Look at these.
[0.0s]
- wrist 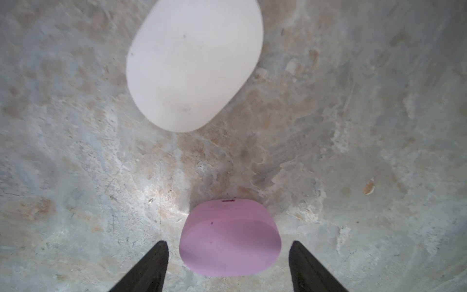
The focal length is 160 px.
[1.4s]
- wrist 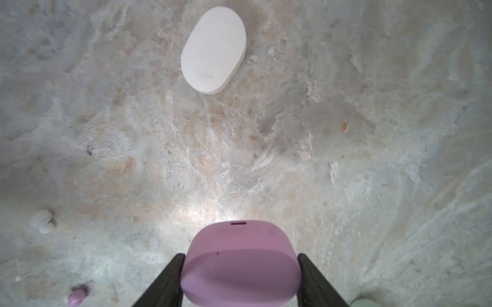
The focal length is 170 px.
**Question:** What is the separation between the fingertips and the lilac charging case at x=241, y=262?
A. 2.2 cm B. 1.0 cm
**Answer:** A.

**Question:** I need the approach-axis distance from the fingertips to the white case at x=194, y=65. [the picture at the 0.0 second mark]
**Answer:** 1.1 cm

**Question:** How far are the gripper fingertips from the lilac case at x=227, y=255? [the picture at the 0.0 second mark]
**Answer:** 0.4 cm

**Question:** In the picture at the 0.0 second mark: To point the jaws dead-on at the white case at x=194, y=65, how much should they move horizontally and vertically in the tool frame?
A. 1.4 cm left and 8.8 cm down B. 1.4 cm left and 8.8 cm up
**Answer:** B.

